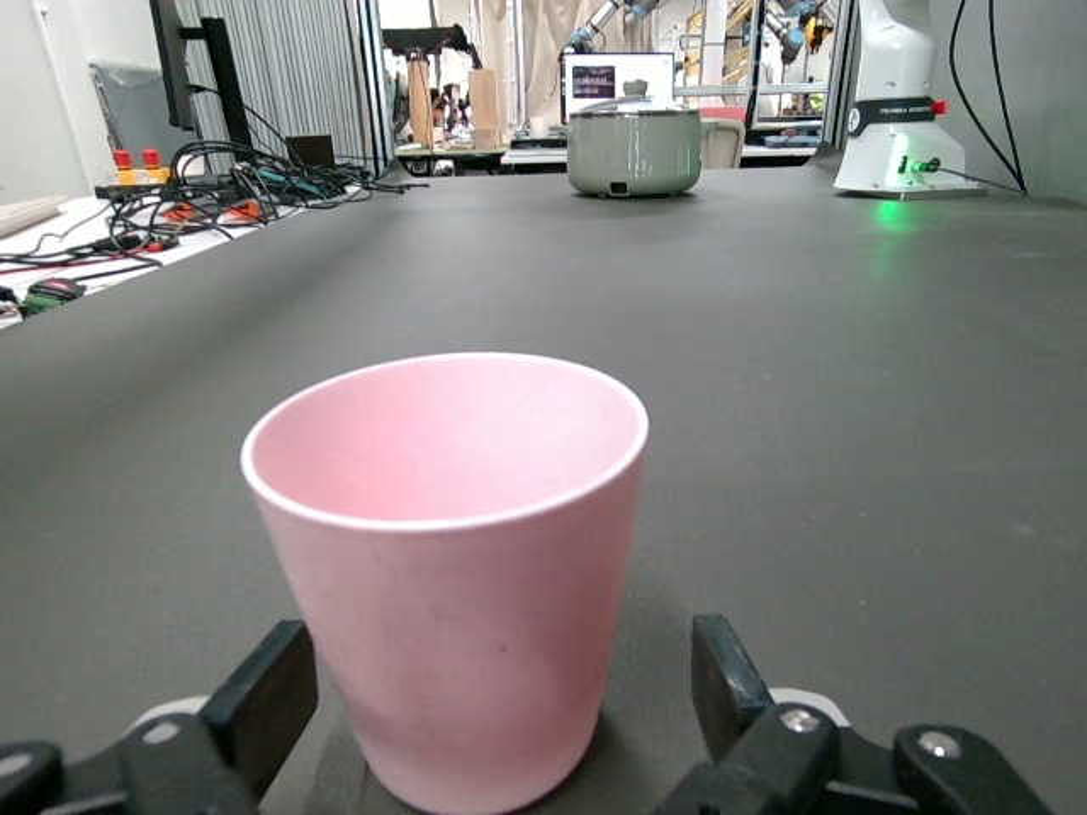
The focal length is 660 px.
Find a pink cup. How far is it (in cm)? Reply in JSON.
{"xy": [447, 496], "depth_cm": 16.0}
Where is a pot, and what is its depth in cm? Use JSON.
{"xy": [636, 145], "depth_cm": 111.2}
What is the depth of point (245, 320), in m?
0.507
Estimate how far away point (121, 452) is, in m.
0.301
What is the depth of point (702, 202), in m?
1.065
